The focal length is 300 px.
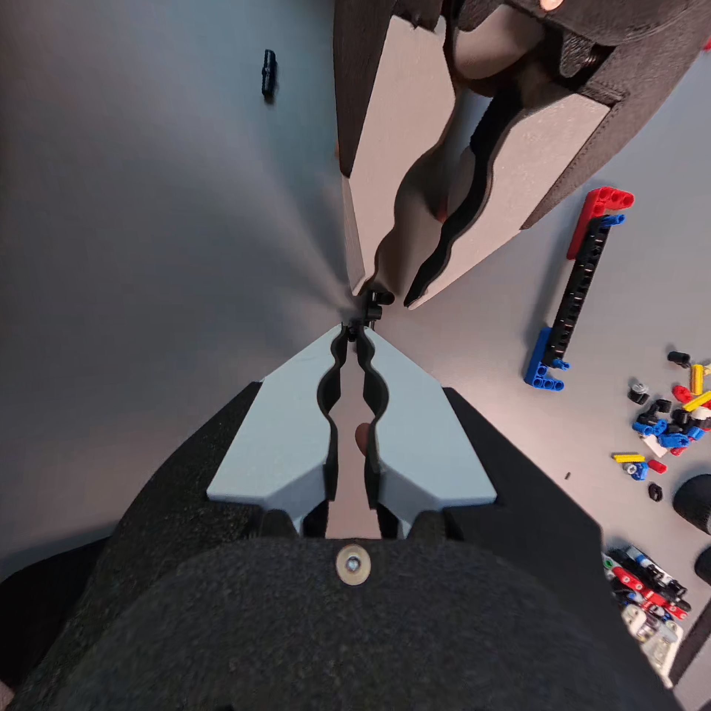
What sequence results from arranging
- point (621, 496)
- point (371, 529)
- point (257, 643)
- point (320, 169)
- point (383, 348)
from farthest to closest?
point (621, 496) → point (371, 529) → point (320, 169) → point (383, 348) → point (257, 643)

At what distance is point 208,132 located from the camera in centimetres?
14.2

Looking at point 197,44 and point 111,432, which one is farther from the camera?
point 111,432

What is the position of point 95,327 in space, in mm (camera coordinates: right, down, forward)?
(-137, -15, 158)

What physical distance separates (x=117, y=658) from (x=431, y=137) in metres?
0.135

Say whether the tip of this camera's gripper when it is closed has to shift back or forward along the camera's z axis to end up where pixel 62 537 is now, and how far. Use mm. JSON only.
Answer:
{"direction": "forward", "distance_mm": 32}

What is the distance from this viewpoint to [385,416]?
0.274 ft

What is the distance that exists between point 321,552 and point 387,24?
121 mm

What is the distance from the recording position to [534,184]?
104mm

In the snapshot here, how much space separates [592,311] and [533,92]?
15.0 centimetres

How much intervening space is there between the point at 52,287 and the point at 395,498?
0.193m

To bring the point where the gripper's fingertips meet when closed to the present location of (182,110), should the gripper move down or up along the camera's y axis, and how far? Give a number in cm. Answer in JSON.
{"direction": "up", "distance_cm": 10.0}

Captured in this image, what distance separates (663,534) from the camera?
25.4 cm

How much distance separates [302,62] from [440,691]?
0.690 ft

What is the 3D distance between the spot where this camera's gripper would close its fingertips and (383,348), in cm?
4.2

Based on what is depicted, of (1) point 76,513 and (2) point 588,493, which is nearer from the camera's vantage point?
(1) point 76,513

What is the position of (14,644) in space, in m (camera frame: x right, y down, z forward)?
(-0.202, 0.171, 0.177)

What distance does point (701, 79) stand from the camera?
0.536 feet

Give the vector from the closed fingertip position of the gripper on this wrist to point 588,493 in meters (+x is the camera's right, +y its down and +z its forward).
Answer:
(0.181, 0.122, 0.079)

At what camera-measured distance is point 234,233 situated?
0.155 meters

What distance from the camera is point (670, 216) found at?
0.595 ft

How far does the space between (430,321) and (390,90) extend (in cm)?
11.5

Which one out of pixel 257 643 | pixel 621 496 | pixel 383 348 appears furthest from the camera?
pixel 621 496

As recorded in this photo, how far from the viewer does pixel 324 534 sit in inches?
8.21

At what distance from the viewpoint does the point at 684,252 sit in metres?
0.189

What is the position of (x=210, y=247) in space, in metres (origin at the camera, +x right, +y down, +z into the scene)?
(-0.075, -0.056, 0.155)
